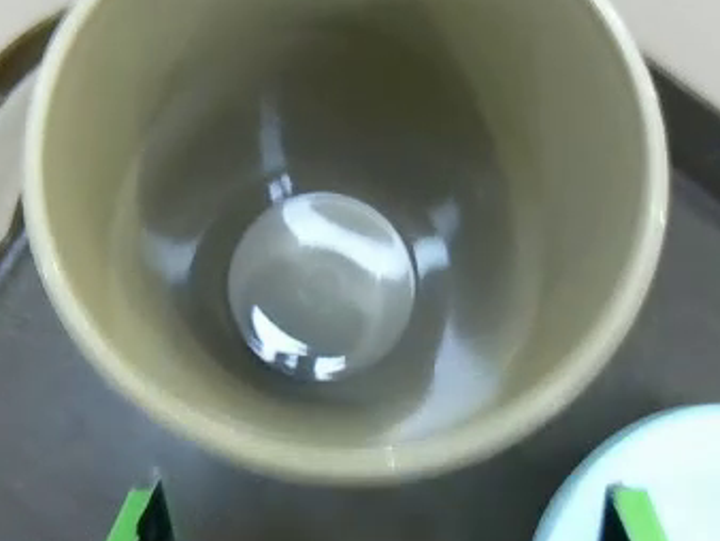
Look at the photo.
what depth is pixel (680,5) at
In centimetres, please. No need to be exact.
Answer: about 29 cm
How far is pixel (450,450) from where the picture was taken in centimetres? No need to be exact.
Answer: about 9 cm
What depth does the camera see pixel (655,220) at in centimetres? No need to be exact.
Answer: about 10 cm
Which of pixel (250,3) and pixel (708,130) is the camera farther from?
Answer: pixel (708,130)
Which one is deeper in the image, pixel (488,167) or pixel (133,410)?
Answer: pixel (133,410)
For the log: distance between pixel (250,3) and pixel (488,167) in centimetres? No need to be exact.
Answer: about 6 cm
